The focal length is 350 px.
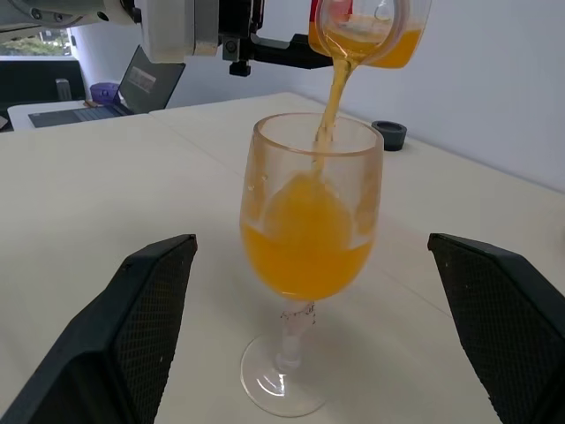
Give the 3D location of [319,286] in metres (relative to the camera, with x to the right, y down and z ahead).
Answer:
(0.020, 0.037, 0.171)

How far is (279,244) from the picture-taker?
0.531ft

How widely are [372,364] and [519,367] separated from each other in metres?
0.208

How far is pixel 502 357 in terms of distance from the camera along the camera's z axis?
0.234 feet

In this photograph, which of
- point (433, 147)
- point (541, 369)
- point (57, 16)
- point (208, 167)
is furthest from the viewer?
point (433, 147)

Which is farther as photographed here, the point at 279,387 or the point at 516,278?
the point at 279,387

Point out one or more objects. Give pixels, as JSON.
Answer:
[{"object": "small dark cap", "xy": [388, 134]}, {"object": "wine glass", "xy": [309, 256]}, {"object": "thin orange stream", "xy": [335, 98]}]

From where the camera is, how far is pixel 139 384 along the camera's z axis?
0.067m

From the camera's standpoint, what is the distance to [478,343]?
80 millimetres

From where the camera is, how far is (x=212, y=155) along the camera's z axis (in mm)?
560

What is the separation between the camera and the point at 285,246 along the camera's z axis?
0.528ft

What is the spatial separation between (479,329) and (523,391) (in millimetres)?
15

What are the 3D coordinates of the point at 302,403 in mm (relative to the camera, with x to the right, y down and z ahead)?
(16, 126, 228)

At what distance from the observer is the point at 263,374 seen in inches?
9.53

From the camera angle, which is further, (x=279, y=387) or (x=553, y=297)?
(x=279, y=387)

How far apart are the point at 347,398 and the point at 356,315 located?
0.072 m

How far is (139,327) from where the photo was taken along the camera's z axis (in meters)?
0.066
